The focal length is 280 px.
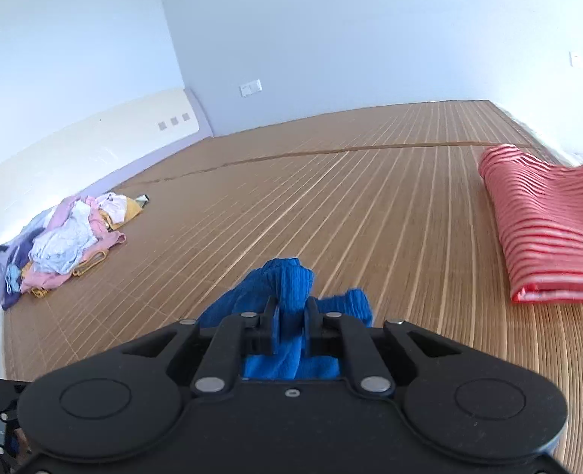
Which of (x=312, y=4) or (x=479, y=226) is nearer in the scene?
(x=479, y=226)

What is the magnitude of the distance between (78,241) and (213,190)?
1.283 ft

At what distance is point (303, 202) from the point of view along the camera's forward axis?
442mm

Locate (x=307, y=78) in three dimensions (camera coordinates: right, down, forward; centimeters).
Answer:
(9.5, -94.4, 148.6)

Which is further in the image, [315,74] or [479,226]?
[315,74]

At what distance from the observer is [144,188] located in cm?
108.0

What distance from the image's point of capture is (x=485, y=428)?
3.5 cm

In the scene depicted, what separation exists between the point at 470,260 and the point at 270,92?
1.742m

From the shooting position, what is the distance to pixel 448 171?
1.263 ft

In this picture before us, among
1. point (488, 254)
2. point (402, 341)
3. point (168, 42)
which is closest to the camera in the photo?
point (402, 341)

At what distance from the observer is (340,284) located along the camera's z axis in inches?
10.12

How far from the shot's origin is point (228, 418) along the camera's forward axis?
0.046 m

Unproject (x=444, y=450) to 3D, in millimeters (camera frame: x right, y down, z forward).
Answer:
(28, 38, 34)

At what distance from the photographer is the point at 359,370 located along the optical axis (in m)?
0.061

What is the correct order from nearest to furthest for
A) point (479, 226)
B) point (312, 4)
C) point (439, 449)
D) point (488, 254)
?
point (439, 449)
point (488, 254)
point (479, 226)
point (312, 4)

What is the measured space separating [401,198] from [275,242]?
0.179 metres

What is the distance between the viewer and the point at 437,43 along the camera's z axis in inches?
40.64

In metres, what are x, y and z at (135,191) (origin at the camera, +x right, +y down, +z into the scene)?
(-0.683, -0.199, 1.085)

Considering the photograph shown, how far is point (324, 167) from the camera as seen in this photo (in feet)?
1.874

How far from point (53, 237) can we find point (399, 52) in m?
1.659

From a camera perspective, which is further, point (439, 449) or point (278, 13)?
point (278, 13)

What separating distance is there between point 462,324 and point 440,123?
67.0cm

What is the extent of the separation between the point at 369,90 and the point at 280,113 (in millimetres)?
609
